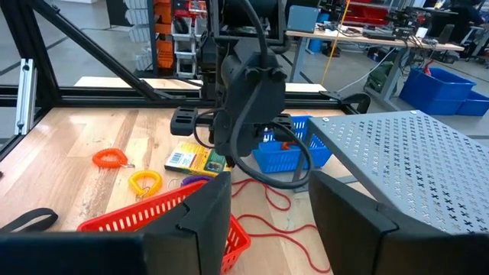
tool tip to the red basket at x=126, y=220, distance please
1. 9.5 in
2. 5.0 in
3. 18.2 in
1.
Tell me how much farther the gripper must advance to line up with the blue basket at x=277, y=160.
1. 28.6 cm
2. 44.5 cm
1.
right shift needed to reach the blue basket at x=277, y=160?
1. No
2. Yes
2.
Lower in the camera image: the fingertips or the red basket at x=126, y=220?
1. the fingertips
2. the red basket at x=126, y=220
2.
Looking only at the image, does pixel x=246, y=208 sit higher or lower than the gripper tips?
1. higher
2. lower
2.
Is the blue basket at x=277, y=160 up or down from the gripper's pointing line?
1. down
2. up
1.
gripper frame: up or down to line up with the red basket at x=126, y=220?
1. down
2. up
1.
